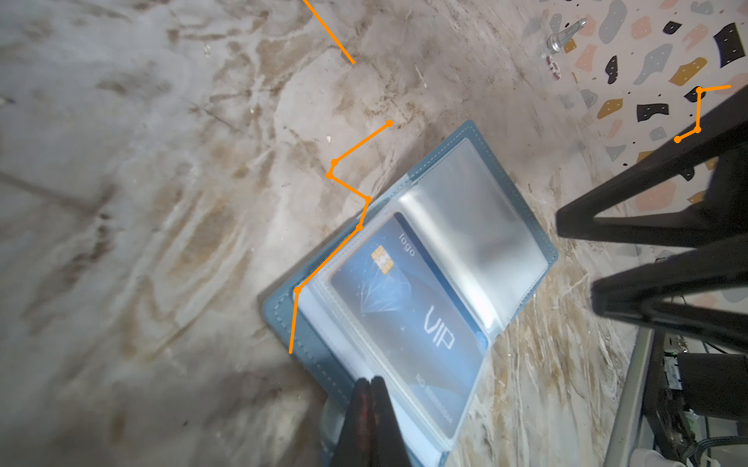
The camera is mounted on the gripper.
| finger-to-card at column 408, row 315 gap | 0.03 m |
